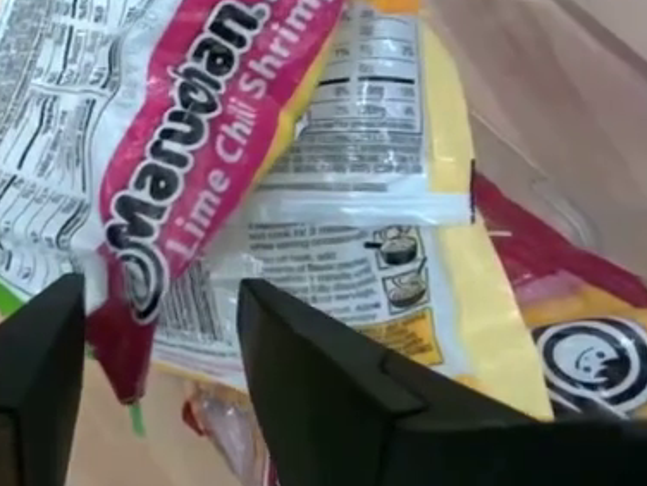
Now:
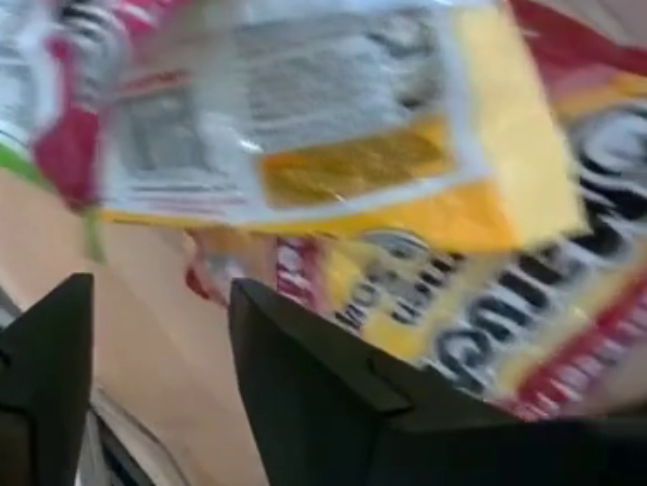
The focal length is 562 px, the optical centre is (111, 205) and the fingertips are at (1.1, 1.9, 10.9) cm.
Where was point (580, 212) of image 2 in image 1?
[547, 408]
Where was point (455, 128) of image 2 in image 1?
[439, 326]
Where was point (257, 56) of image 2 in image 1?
[266, 249]
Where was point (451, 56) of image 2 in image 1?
[436, 265]
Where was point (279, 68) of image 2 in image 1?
[286, 262]
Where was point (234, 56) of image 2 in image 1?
[246, 247]
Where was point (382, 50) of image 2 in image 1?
[377, 257]
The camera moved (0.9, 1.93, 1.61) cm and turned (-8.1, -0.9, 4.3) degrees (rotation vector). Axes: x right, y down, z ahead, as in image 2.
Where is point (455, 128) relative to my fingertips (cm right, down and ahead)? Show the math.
Same point in image 1: (439, 326)
Lens distortion: small
With the camera's turn undone = (439, 326) rotated by (8.1, 0.9, -4.3) degrees = (450, 221)
Disparity in y = 221 - 128 = 93 px
Pixels from centre = 221 - 205 = 16 px
Depth = (focal length * move down - pixels from centre * move ahead) / disparity = (562 * 1.93 - 16 * 1.61) / 93 = (1084.66 - 25.76) / 93 = 1058.9 / 93 = 11.4 cm
Right of the camera = (x - centre x) * depth / focal length = (455 - 111) * 11.4 / 562 = 7.0 cm
Down from the camera = (y - centre y) * depth / focal length = (128 - 205) * 11.4 / 562 = -1.6 cm
From the fingertips = (right, down, depth) - fingertips = (7.0, -1.6, 11.4) - (1.1, 1.9, 10.9) = (5.9, -3.5, 0.5) cm
Is that point where the fingertips would close? no
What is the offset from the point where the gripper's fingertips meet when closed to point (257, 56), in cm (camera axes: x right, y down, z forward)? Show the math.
Same point in image 1: (266, 249)
Lens distortion: small
With the camera's turn undone = (266, 249) rotated by (8.1, 0.9, -4.3) degrees = (276, 157)
Disparity in y = 157 - 56 = 101 px
Pixels from centre = 157 - 205 = -48 px
Depth = (focal length * move down - pixels from centre * move ahead) / disparity = (562 * 1.93 - (-48) * 1.61) / 101 = (1084.66 - (-77.28)) / 101 = 1161.94 / 101 = 11.5 cm
Right of the camera = (x - centre x) * depth / focal length = (257 - 111) * 11.5 / 562 = 3.0 cm
Down from the camera = (y - centre y) * depth / focal length = (56 - 205) * 11.5 / 562 = -3.0 cm
From the fingertips = (right, down, depth) - fingertips = (3.0, -3.0, 11.5) - (1.1, 1.9, 10.9) = (1.9, -4.9, 0.6) cm
Is that point where the fingertips would close? no
